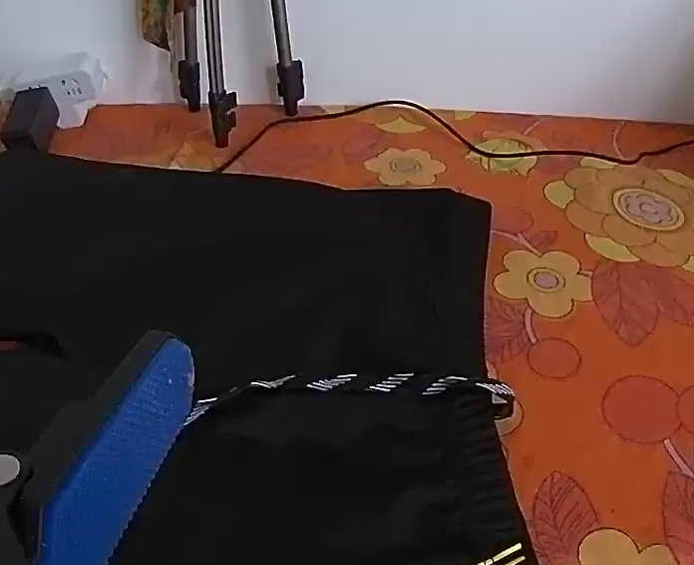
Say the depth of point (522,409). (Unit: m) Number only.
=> 0.336
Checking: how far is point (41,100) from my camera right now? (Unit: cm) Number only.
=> 53.5
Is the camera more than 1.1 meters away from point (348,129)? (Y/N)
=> N.
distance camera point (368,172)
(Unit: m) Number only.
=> 0.523
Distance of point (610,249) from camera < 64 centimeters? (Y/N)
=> Y.
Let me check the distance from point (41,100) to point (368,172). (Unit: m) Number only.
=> 0.333
